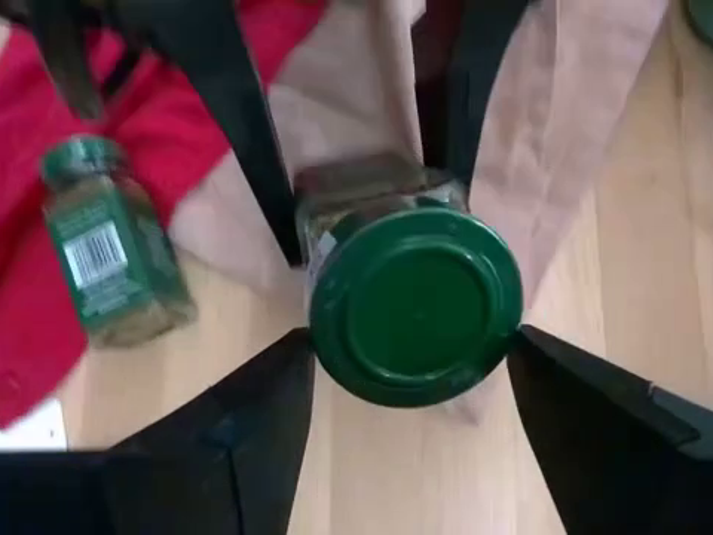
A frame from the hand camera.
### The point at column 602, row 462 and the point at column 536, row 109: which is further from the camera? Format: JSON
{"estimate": "point at column 536, row 109"}

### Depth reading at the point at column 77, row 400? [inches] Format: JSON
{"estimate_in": 10.7}

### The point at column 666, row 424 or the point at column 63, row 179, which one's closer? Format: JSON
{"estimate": "point at column 666, row 424"}

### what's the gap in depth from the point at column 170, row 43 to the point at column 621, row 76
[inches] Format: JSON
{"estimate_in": 5.7}

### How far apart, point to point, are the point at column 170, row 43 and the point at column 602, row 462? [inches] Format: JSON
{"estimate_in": 4.6}

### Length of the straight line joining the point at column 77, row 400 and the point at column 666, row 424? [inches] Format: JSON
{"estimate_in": 11.4}

